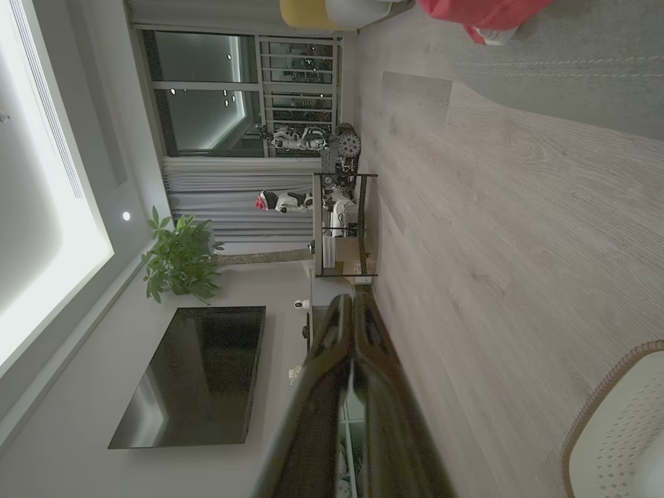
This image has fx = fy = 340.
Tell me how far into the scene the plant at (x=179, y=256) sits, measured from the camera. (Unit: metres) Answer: 3.24 metres.
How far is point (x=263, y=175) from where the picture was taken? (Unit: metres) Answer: 3.88 metres.
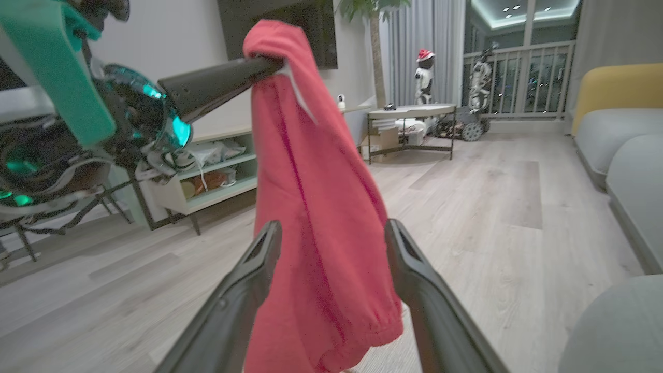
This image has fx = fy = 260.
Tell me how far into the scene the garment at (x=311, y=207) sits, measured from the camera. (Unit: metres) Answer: 0.24 metres.
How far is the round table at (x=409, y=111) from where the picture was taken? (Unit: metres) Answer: 2.17 metres.
